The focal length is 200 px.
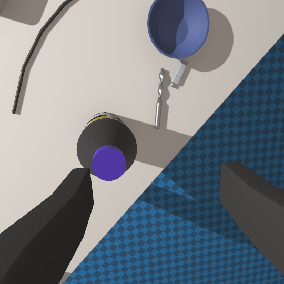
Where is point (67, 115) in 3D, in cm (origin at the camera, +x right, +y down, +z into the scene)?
(-12.3, -4.4, 33.1)

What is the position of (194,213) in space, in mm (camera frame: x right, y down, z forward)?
(329, 452, 1314)

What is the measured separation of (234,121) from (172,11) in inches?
40.75

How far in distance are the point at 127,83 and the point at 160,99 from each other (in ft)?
0.204

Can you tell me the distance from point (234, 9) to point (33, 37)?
1.067ft

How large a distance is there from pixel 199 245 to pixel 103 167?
1.432 m

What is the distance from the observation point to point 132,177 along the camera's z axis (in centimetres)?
37.6

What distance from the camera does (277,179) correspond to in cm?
138.0

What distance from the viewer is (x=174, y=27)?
0.331 meters

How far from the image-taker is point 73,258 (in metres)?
0.387

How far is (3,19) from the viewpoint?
286 millimetres

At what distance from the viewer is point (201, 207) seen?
1.315m

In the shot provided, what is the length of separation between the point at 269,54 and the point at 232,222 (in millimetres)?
1048

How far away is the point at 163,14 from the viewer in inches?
12.69

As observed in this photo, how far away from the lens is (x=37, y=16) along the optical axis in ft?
0.962

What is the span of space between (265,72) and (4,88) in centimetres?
131.9

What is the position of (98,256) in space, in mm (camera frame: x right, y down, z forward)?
(-267, 711, 1250)

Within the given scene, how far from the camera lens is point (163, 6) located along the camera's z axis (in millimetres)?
313
